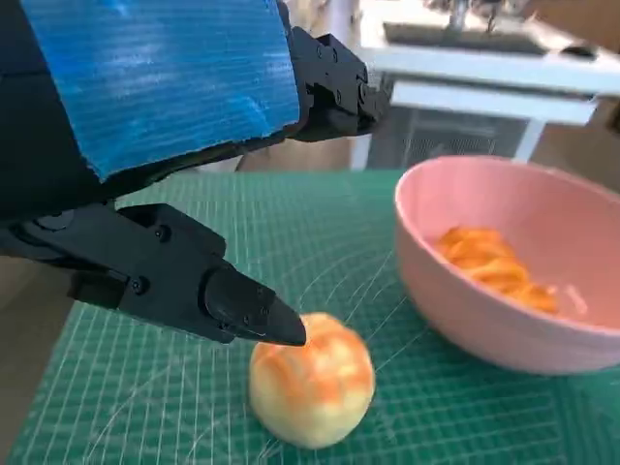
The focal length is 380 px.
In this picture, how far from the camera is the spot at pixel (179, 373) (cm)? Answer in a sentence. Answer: From the viewpoint of this photo, the spot at pixel (179, 373) is 25.0 cm away.
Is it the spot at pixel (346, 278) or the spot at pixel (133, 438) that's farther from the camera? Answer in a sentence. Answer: Looking at the spot at pixel (346, 278) and the spot at pixel (133, 438), the one further back is the spot at pixel (346, 278).
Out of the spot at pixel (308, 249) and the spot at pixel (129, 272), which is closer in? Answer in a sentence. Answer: Of the spot at pixel (308, 249) and the spot at pixel (129, 272), the shallower in depth is the spot at pixel (129, 272).
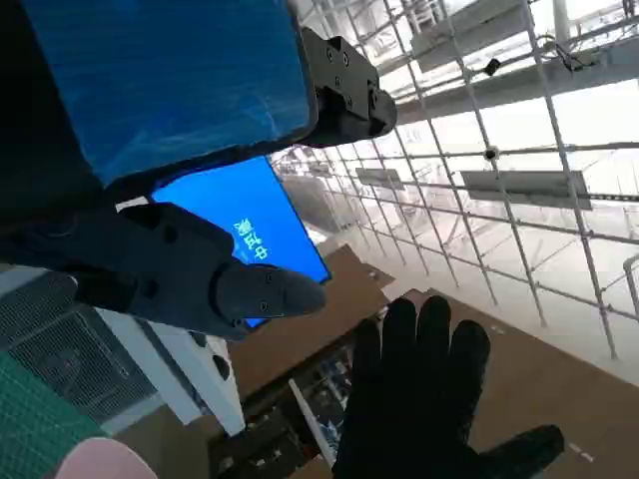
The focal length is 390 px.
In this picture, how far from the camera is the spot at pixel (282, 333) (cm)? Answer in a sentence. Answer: From the viewpoint of this photo, the spot at pixel (282, 333) is 295.0 cm away.
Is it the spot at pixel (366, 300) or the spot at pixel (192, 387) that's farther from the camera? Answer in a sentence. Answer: Looking at the spot at pixel (366, 300) and the spot at pixel (192, 387), the one further back is the spot at pixel (366, 300).
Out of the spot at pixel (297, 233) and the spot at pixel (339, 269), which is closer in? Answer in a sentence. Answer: Of the spot at pixel (297, 233) and the spot at pixel (339, 269), the shallower in depth is the spot at pixel (297, 233).
